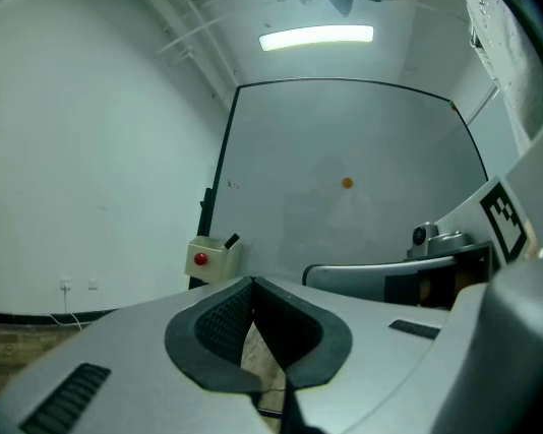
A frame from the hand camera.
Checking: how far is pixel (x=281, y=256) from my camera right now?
I'd estimate 44.6 cm.

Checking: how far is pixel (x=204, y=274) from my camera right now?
I'd estimate 35.3 cm.

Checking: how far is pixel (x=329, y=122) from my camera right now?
I'd estimate 51.2 cm.

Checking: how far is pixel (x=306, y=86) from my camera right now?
I'd estimate 56.6 cm.

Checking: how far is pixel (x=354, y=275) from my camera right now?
I'd estimate 9.5 cm.

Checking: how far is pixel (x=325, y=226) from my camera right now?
I'd estimate 44.7 cm.

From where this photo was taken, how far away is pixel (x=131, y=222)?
Maybe 119.6 cm.

